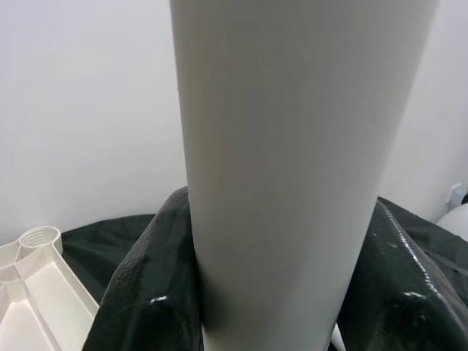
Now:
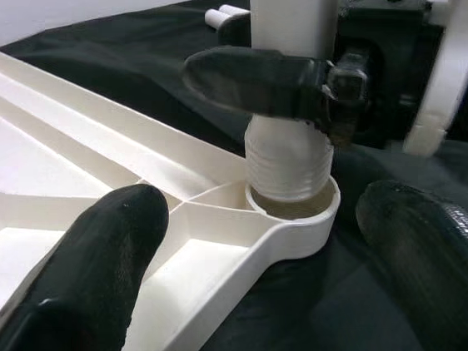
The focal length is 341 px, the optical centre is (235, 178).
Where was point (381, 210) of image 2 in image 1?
on the gripper
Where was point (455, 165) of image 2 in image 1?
out of view
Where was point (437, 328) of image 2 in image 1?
on the gripper
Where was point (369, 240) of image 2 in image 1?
on the gripper
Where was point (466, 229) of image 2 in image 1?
on the gripper
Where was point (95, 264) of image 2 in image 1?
on the gripper
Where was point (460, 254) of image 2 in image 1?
on the gripper
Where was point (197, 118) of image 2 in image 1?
out of view
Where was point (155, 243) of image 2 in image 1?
on the gripper
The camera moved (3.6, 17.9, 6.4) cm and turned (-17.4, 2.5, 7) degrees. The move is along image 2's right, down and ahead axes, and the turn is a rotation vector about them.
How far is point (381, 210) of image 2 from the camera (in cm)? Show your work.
Same point in image 1: it moves with the camera, so can't triangulate
Estimated depth: about 8.7 cm
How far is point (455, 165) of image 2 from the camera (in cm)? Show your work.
Same point in image 1: out of view, so can't triangulate
Estimated depth: about 22.6 cm
